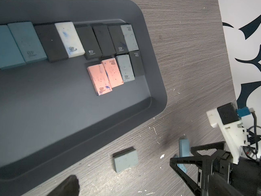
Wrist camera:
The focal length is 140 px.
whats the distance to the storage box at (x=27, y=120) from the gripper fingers Something like 171 mm.
